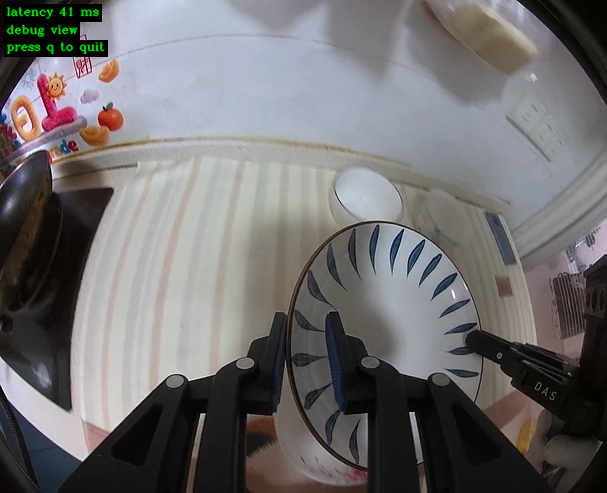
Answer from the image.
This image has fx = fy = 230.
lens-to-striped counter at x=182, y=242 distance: 0.307 m
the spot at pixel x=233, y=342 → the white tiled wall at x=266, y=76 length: 0.370 m
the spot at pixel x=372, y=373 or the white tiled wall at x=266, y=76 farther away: the white tiled wall at x=266, y=76
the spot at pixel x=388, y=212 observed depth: 0.347 m
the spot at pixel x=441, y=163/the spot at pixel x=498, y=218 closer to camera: the spot at pixel x=441, y=163
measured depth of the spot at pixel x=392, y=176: 0.435 m
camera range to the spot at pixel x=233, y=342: 0.269 m
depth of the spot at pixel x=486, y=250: 0.443 m
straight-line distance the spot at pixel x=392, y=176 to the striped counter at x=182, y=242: 0.412 m
